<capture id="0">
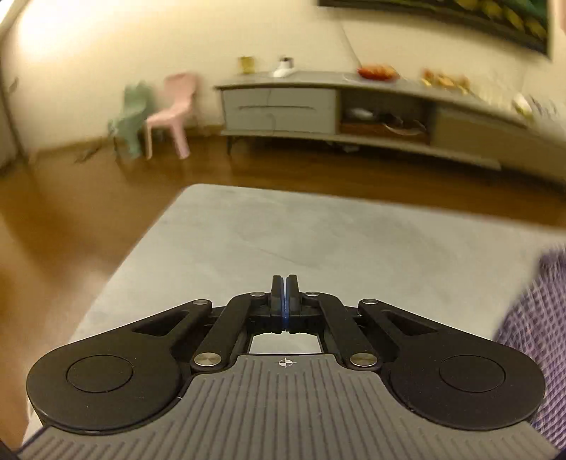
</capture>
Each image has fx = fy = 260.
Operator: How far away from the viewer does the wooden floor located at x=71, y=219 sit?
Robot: 119.6 centimeters
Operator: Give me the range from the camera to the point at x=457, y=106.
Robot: 99.9 centimeters
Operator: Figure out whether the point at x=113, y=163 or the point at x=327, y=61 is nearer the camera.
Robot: the point at x=327, y=61
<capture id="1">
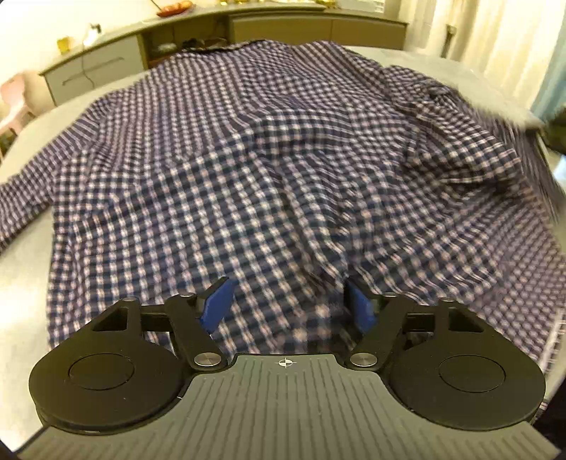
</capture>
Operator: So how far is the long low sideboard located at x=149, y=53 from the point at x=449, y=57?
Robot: 208.3 centimeters
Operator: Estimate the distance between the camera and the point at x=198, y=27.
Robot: 117.2 centimeters
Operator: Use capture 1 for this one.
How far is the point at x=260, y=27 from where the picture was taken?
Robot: 114.9 centimeters
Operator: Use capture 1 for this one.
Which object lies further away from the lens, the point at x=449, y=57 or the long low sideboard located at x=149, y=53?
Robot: the point at x=449, y=57
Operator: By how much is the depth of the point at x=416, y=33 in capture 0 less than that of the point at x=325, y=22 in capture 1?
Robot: 16.5 centimeters
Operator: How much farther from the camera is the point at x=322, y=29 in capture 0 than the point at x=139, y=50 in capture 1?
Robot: 17.9 centimeters
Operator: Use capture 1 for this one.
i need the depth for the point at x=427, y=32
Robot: 129.9 centimeters
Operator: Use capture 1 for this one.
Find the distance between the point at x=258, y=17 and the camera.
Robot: 110.7 centimeters
